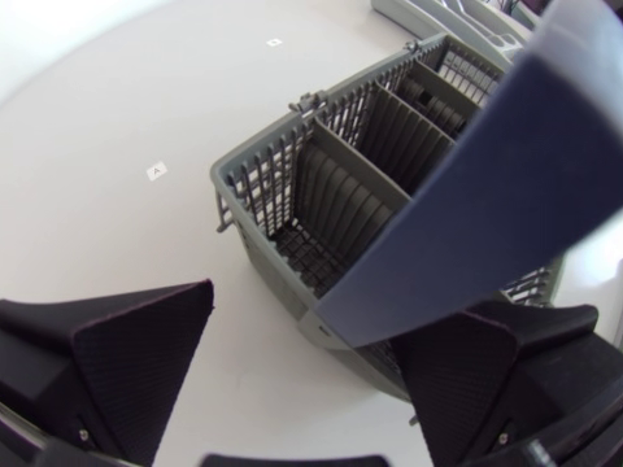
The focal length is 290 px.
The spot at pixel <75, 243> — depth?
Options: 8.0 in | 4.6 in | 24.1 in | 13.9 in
8.0 in
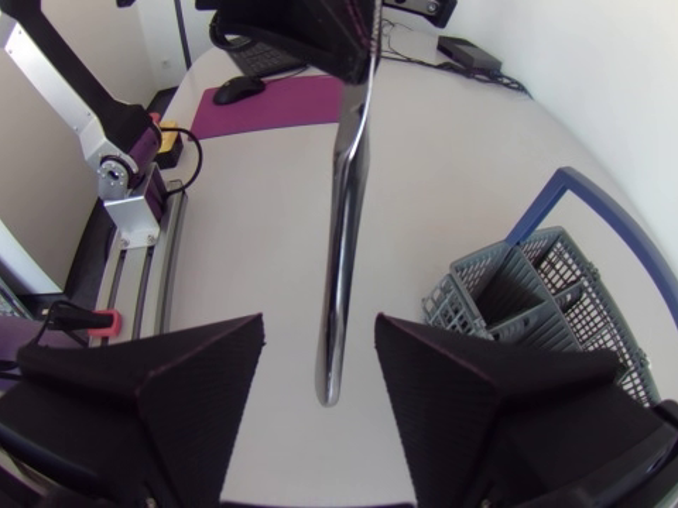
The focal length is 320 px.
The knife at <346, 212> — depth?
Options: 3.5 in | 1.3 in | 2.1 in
3.5 in
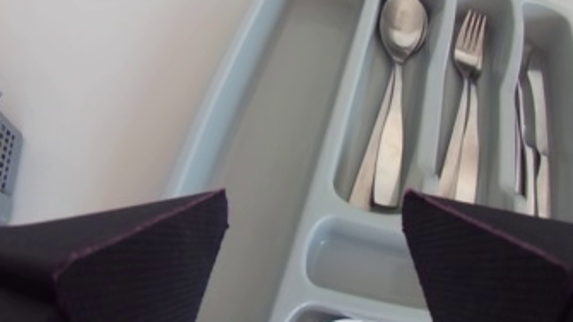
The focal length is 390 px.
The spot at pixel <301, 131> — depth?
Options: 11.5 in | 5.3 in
11.5 in
